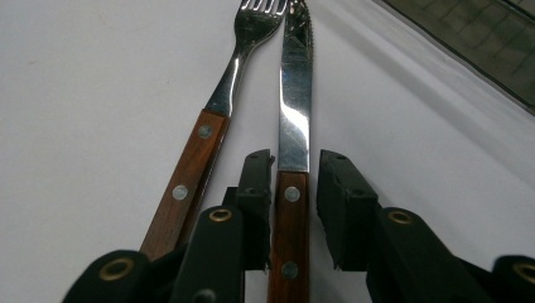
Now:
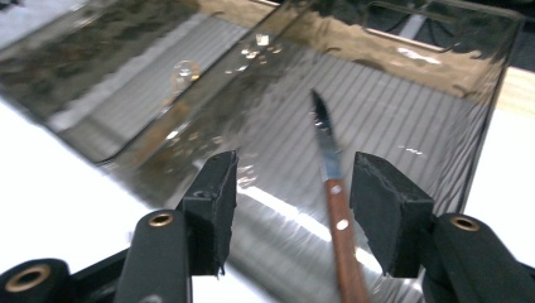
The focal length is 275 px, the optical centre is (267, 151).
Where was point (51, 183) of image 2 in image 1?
out of view
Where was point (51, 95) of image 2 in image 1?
out of view
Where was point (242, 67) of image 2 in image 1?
out of view
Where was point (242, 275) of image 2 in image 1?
[402, 20]
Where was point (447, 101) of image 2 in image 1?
out of view
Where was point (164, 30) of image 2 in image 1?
out of view
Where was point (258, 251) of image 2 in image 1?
[424, 0]
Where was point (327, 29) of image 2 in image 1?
out of view
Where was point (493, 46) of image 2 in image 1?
out of view
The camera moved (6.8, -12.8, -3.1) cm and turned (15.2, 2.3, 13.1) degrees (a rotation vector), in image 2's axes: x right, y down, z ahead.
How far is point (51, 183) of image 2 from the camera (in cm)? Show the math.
In image 1: out of view, so can't triangulate
Depth by eye ≈ 24.6 cm
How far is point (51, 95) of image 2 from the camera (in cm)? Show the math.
In image 1: out of view, so can't triangulate
Depth by eye ≈ 27.6 cm
